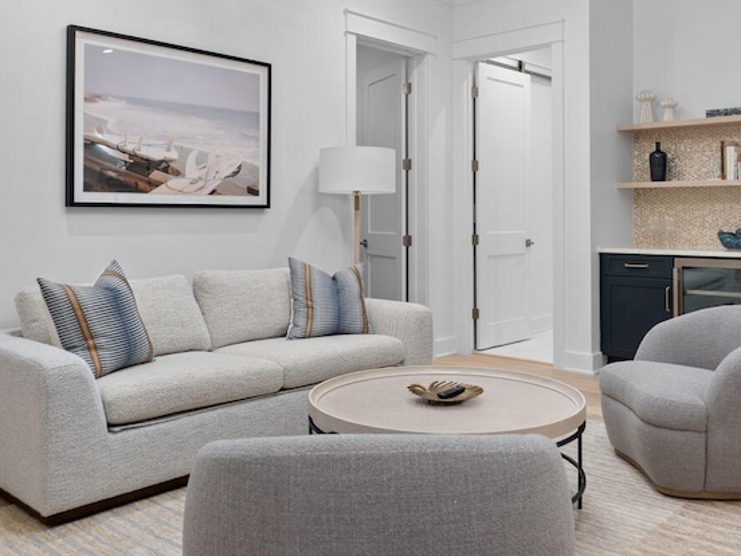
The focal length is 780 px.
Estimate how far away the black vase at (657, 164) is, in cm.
560.2
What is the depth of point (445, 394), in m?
2.72
